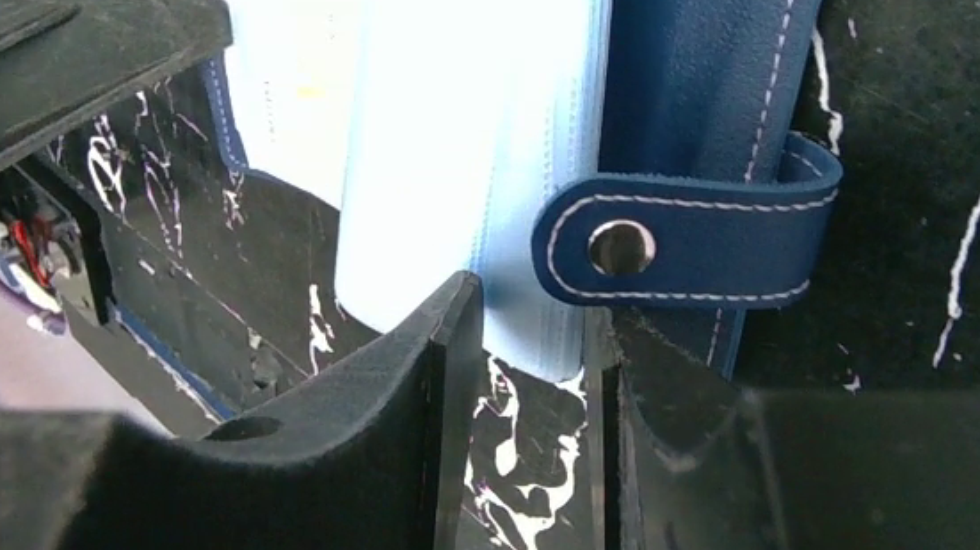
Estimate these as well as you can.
Query: Is the gripper more to the left than the card holder at (706, 200) is? Reply YES or NO.
Result: YES
